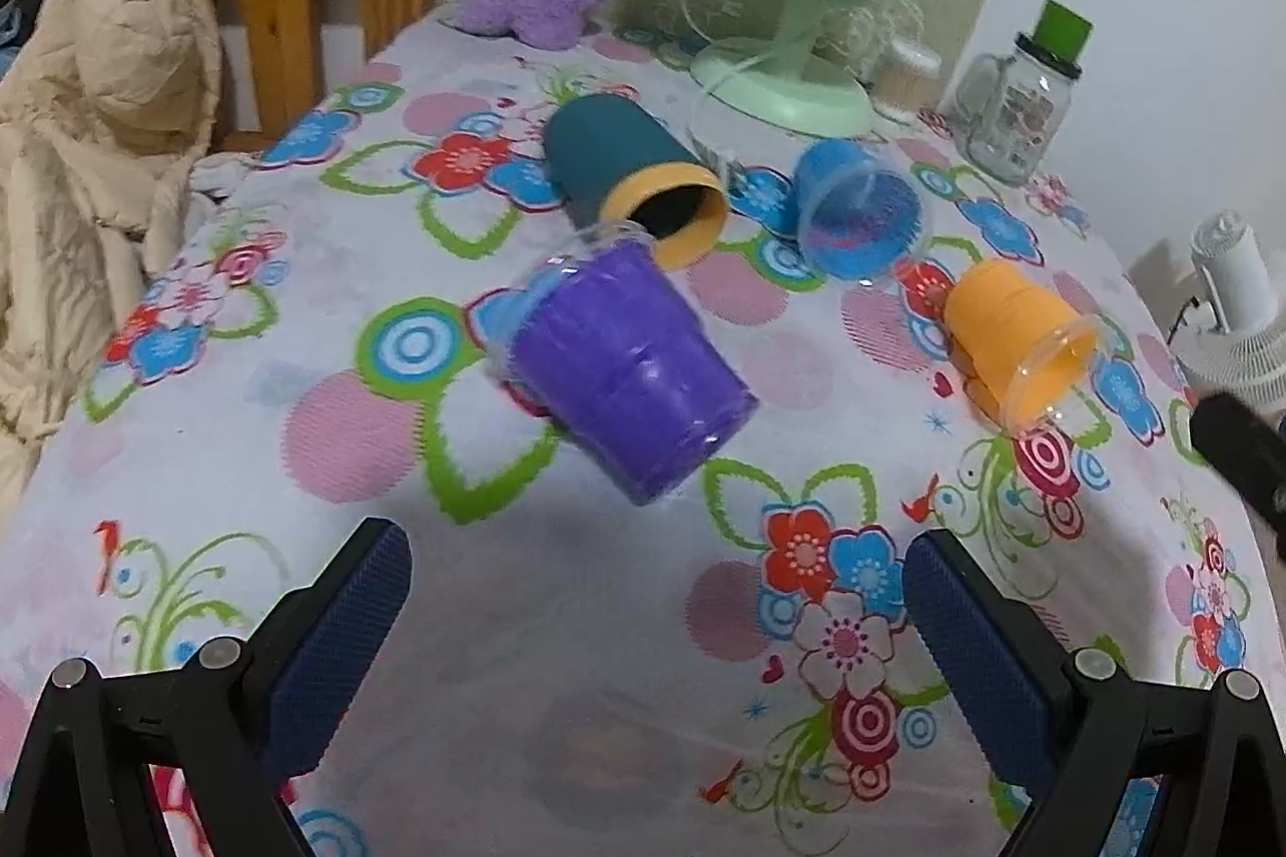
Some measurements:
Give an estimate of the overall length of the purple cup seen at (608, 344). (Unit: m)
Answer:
0.091
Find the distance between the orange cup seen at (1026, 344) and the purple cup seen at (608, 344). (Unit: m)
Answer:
0.200
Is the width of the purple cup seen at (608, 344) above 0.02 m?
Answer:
Yes
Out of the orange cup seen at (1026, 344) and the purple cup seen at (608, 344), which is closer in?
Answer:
purple cup
